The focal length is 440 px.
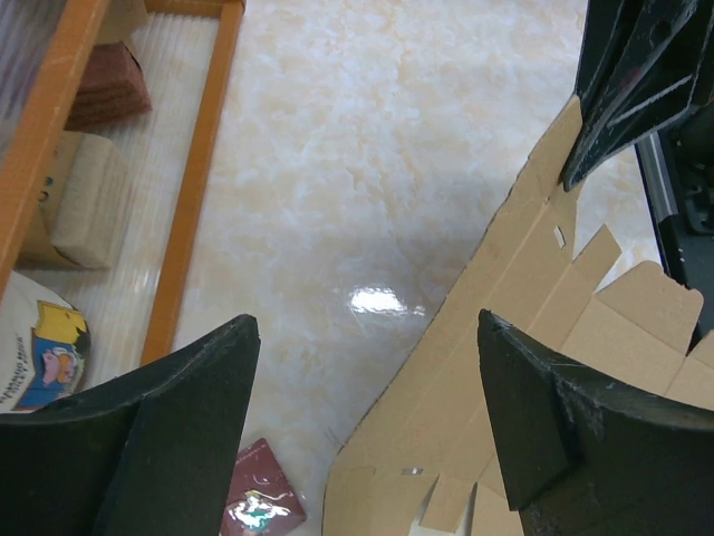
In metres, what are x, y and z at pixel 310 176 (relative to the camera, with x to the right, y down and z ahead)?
(-0.051, -0.091, 0.431)

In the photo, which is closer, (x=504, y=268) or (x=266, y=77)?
(x=504, y=268)

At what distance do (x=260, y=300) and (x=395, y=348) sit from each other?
126mm

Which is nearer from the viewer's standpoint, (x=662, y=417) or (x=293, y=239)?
(x=662, y=417)

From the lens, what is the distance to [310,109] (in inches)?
18.11

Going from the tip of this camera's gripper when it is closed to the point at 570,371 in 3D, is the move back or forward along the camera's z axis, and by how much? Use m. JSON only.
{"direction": "back", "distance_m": 0.056}

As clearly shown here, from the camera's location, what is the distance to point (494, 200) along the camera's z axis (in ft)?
1.429

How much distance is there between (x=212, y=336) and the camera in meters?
0.121

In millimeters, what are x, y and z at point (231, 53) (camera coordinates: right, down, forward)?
(-141, -231, 465)

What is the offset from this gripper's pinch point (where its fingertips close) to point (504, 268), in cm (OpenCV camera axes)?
(7.8, -1.9, 9.2)

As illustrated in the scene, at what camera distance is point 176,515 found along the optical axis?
0.288 feet

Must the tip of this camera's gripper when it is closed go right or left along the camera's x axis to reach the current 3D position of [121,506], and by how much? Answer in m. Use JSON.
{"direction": "left", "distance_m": 0.040}

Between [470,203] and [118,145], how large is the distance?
13.83 inches

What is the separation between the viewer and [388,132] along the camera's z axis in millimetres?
456

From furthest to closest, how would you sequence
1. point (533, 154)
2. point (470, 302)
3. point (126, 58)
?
point (126, 58) → point (470, 302) → point (533, 154)

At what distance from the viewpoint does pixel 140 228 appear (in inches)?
15.70

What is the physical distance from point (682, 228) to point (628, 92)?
0.995 feet

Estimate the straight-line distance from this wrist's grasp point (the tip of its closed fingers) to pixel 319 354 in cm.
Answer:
23.2

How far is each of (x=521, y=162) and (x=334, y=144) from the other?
0.196m

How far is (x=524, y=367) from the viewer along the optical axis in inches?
4.03

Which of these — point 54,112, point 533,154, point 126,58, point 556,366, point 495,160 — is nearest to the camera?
point 556,366

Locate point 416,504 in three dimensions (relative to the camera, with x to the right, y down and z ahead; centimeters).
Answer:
(4.0, 17.3, 31.8)

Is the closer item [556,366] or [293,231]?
[556,366]

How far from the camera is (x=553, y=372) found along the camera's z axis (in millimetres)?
92

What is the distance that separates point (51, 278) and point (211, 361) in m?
0.356

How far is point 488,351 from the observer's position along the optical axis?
0.135 meters

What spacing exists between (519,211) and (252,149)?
0.302 meters
